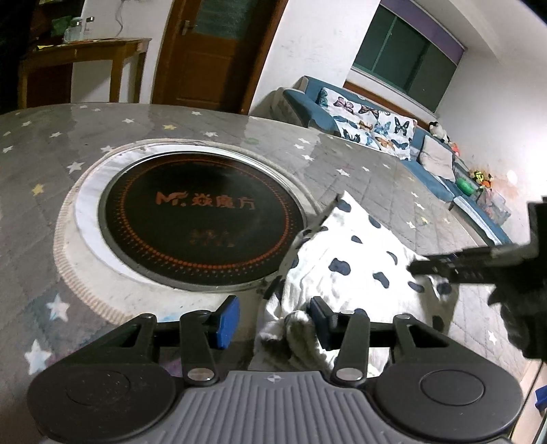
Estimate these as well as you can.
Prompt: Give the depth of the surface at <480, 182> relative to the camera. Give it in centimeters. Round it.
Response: 235

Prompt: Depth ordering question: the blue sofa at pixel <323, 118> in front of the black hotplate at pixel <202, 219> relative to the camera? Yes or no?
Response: No

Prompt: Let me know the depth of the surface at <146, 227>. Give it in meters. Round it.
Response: 0.22

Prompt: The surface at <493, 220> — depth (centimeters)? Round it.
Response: 209

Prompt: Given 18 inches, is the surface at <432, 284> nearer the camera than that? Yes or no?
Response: Yes

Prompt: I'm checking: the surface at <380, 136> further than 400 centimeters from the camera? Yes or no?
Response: No

